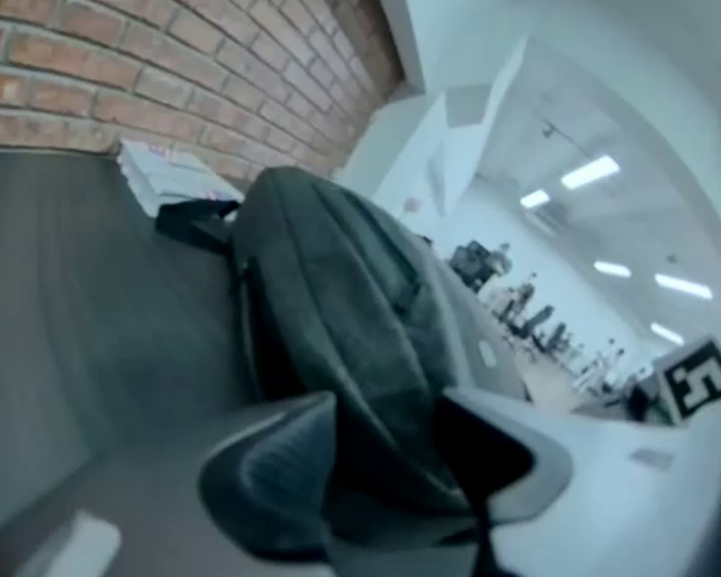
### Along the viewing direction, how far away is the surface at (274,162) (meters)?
0.643 meters

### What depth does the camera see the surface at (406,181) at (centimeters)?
114.9 centimeters

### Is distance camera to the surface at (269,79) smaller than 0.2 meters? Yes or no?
no

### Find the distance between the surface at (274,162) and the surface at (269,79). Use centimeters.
24.8 centimeters

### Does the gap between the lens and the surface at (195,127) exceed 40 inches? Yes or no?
no

